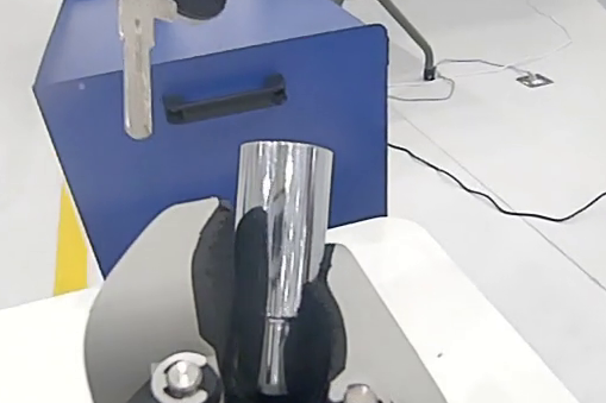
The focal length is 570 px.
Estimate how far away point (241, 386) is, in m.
0.108
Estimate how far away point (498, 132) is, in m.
2.185
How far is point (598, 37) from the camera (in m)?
2.823
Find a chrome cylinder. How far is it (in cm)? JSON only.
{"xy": [283, 178], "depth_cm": 11.8}
